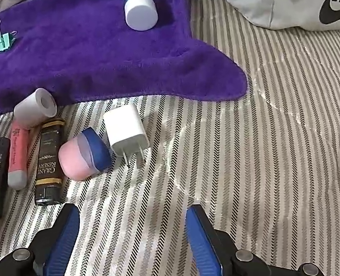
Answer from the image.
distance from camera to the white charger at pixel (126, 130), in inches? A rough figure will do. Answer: 6 inches.
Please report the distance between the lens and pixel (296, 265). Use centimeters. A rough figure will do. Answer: 13 centimeters.
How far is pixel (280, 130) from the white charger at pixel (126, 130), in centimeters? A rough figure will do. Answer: 13 centimeters.
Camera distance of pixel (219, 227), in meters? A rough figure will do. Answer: 0.15 meters.
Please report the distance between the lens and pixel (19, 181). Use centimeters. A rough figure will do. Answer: 16 centimeters.
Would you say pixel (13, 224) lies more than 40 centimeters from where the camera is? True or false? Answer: False.
